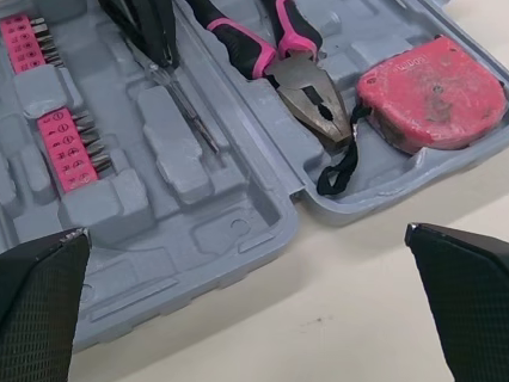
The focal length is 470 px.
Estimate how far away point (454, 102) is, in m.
0.21
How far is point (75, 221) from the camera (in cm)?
19.5
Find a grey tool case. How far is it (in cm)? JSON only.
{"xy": [182, 219], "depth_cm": 20.5}
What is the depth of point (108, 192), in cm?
20.1
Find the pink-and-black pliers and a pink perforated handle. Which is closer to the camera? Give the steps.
Pink-and-black pliers: pixel (306, 88), depth ≈ 22.8 cm
Pink perforated handle: pixel (75, 172), depth ≈ 20.7 cm
Compare the depths: 20.7 < 22.8
Answer: pink perforated handle
